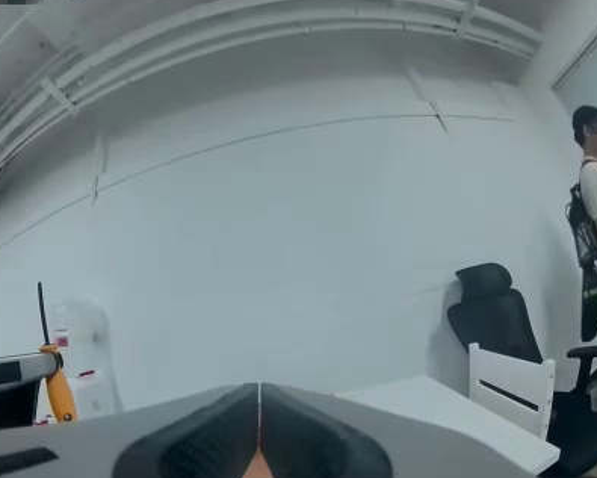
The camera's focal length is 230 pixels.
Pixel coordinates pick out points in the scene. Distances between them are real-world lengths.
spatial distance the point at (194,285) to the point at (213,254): 0.19 meters.
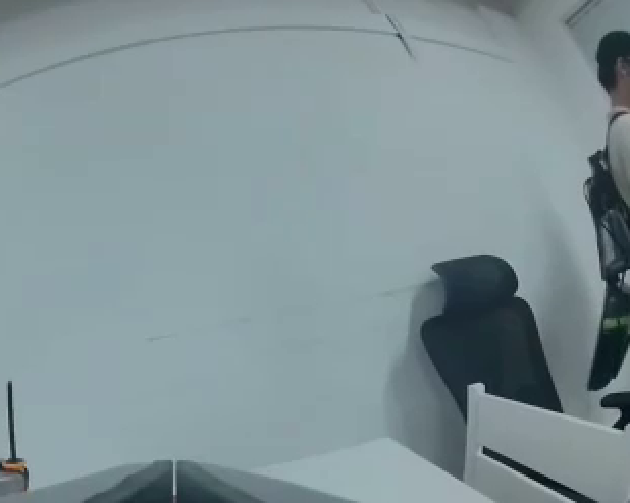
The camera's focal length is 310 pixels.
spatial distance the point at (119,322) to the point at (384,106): 1.19 meters.
